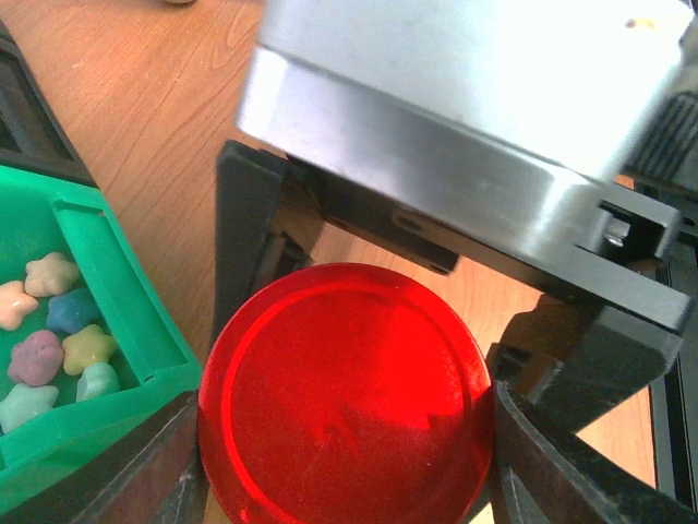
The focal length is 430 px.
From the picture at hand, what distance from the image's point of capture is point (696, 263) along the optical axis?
27.4 centimetres

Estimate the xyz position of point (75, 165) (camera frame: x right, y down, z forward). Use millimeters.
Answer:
(-126, -46, 198)

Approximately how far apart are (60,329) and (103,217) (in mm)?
52

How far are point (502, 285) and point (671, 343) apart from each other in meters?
0.16

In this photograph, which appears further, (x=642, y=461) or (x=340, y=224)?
(x=642, y=461)

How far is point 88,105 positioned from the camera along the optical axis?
272mm

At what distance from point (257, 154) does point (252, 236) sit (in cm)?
2.0

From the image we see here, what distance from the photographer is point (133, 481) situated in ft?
0.20

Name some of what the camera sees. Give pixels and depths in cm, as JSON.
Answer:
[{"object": "red disc", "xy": [344, 400], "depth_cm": 8.5}]

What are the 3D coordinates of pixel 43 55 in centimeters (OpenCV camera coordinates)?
(-20.6, -14.3, 28.8)

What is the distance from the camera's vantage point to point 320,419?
84 millimetres

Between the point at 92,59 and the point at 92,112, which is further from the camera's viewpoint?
the point at 92,59

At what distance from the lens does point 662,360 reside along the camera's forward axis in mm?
89

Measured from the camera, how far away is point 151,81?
0.29 meters

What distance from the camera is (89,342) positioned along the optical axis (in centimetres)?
17.9

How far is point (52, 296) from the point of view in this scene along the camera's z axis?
19.2cm

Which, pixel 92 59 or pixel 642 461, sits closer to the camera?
pixel 642 461

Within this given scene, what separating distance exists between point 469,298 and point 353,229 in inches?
4.59
